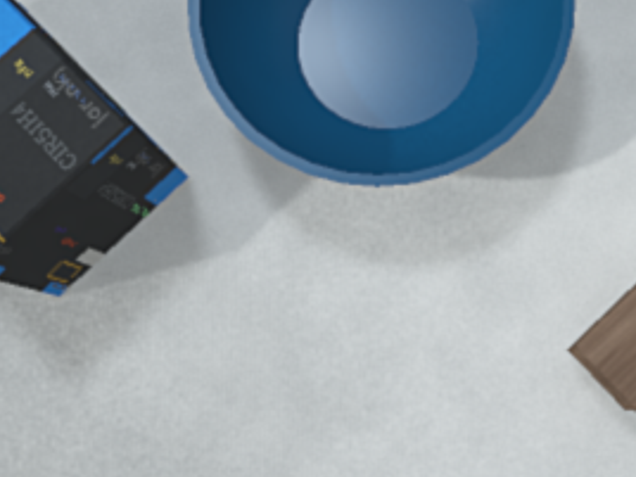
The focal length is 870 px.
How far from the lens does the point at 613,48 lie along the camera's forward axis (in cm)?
25.0

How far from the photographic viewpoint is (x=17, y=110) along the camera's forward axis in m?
0.22

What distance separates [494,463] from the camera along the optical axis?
23.4cm

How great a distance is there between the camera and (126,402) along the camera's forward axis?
0.826 feet

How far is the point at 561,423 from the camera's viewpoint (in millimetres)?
233

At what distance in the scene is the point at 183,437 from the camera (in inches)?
9.75

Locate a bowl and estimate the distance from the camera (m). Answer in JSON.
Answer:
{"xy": [380, 5], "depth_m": 0.258}

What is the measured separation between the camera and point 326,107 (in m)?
0.25

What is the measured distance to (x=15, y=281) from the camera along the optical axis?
0.23m
